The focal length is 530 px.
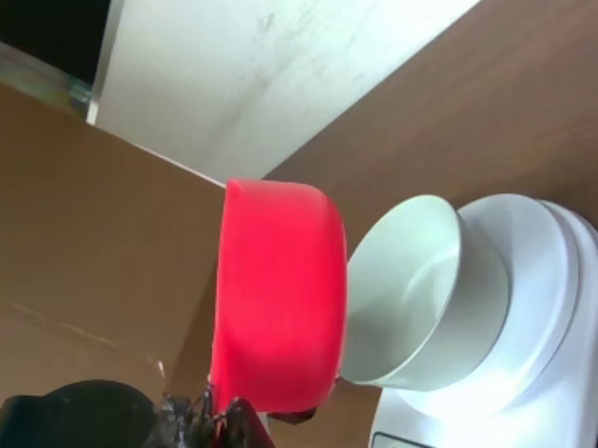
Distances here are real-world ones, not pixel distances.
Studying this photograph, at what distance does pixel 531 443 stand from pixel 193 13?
2.140 feet

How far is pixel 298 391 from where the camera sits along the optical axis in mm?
106

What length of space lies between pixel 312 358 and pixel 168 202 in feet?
3.451

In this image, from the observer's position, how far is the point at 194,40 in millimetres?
767

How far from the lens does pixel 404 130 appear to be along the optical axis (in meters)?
0.608

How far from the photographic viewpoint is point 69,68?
3.555 ft

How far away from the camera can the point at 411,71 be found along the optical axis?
2.172 ft

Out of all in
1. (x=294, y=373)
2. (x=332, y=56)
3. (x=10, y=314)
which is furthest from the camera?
(x=10, y=314)

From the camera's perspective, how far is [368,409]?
17.15 inches

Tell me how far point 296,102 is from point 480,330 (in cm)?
60.1

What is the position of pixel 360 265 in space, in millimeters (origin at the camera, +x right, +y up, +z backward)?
(41, -28, -378)

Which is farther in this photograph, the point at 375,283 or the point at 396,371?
the point at 375,283

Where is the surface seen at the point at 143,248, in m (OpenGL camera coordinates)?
(-0.320, -0.051, -1.066)

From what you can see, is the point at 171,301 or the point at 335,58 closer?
the point at 335,58

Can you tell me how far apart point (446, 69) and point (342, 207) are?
190mm

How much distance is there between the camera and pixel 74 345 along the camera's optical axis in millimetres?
963

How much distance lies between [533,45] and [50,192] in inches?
34.76

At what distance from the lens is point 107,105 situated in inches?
39.74

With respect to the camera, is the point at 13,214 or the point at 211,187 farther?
the point at 211,187

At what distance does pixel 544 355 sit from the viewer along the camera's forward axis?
280 millimetres

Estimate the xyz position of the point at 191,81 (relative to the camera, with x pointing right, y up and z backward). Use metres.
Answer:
(-0.177, 0.234, -0.860)

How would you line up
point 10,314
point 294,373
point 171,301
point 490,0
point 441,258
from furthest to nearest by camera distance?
1. point 171,301
2. point 10,314
3. point 490,0
4. point 441,258
5. point 294,373

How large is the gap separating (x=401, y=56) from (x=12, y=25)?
2.657ft
